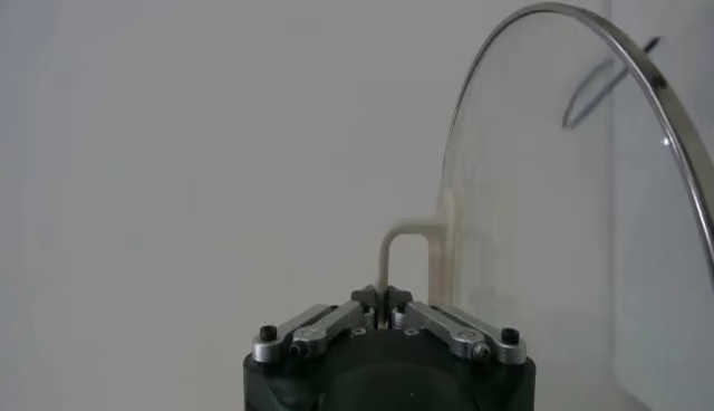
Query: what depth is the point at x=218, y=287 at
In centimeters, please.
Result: Roughly 54.0 cm from the viewpoint.
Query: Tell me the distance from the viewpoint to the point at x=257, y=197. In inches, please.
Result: Roughly 21.1 in.
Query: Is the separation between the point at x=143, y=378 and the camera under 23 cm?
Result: No.
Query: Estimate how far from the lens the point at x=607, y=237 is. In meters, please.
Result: Maybe 0.520 m.
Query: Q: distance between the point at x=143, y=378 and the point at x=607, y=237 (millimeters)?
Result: ~714 mm
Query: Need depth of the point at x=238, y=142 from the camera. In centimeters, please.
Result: It's roughly 53.3 cm from the lens.
